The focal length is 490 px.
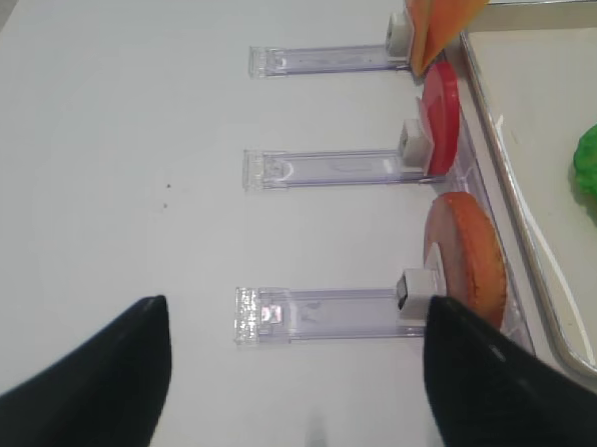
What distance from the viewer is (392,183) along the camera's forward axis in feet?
1.295

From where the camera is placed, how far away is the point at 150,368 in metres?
0.108

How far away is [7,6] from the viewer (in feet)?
1.876

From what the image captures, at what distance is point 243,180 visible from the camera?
0.406m

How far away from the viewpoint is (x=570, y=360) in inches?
11.83

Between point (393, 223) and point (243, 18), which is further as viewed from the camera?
point (243, 18)

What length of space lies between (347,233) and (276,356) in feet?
0.345

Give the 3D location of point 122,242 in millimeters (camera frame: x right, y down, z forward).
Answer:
(-136, 15, 379)

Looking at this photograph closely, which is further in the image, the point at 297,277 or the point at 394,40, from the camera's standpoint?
the point at 394,40

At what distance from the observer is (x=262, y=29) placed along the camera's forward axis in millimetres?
521

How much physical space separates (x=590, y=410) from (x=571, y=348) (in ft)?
0.862

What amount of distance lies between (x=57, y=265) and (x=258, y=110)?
0.704ft

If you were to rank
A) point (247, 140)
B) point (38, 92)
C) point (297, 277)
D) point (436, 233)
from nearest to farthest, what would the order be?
point (436, 233) < point (297, 277) < point (247, 140) < point (38, 92)

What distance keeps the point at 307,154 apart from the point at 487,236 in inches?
7.76

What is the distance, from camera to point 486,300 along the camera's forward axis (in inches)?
9.70

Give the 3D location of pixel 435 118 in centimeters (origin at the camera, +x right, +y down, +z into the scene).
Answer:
(9.9, -7.6, 35.4)

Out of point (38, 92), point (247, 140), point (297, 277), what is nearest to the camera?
point (297, 277)

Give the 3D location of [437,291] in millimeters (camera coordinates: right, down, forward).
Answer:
(81, 40, 292)

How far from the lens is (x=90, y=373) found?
83 mm

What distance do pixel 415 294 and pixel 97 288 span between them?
22.4cm

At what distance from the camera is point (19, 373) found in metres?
0.326

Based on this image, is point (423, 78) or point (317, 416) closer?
point (317, 416)

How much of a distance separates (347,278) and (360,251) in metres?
0.024
